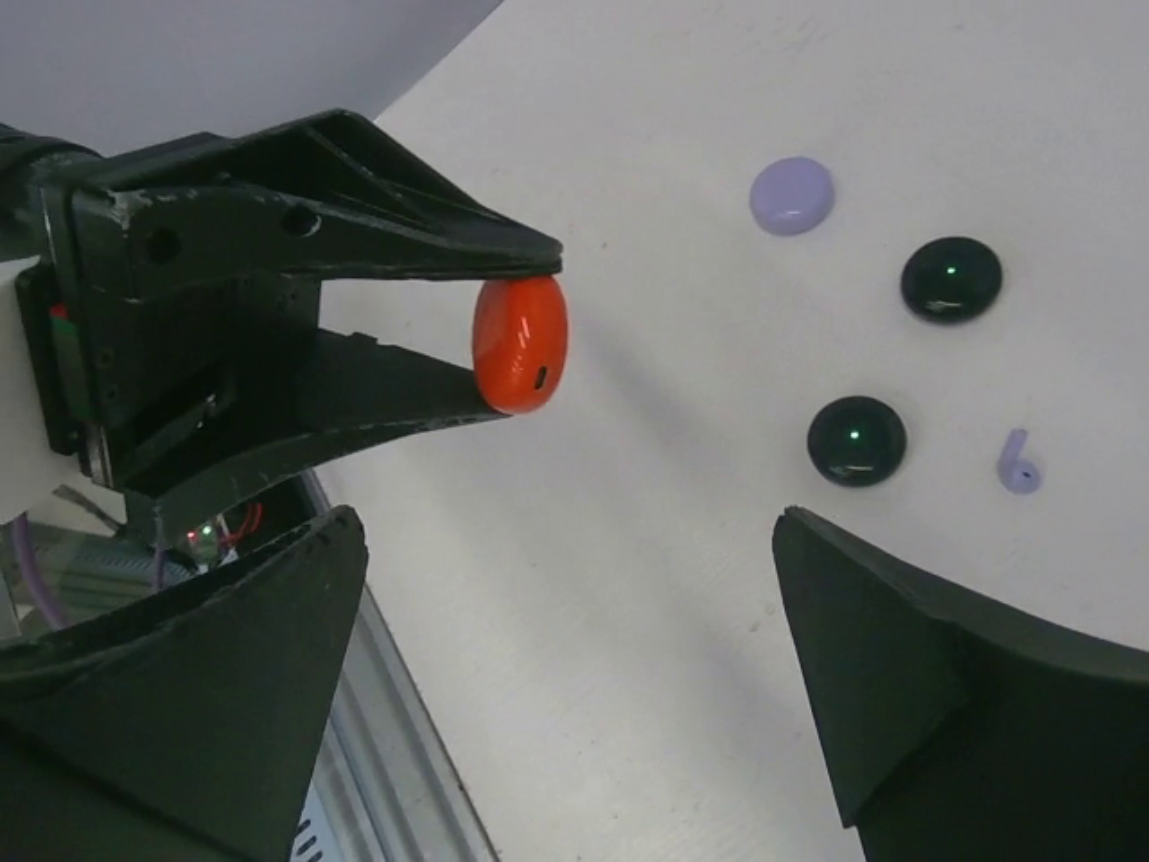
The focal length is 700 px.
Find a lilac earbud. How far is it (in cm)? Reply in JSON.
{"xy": [1018, 476], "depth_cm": 33.2}
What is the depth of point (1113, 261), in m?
0.35
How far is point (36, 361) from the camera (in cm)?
15.5
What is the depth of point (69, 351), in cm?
15.3
